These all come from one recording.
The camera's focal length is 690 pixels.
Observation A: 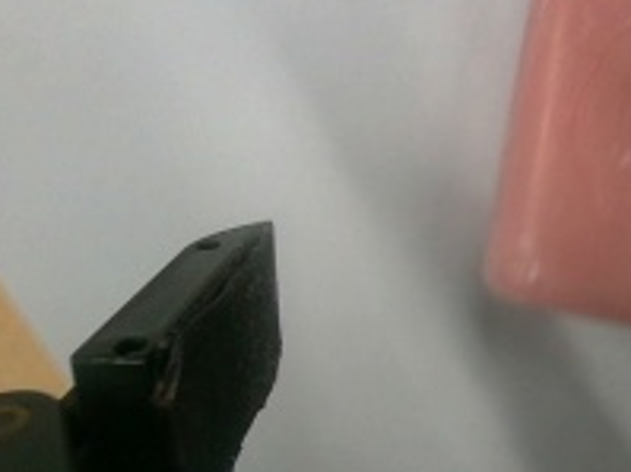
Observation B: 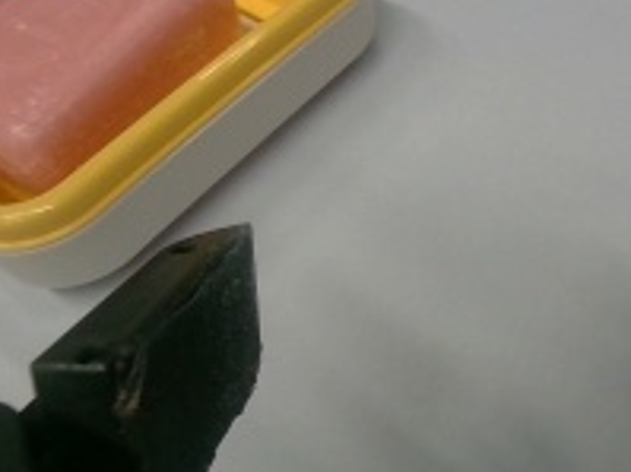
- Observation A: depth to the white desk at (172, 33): 16.6 cm
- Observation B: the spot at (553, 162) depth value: 18.8 cm
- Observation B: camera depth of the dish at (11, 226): 16.7 cm
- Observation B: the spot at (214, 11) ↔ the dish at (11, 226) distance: 7.7 cm
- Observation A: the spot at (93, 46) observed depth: 17.0 cm
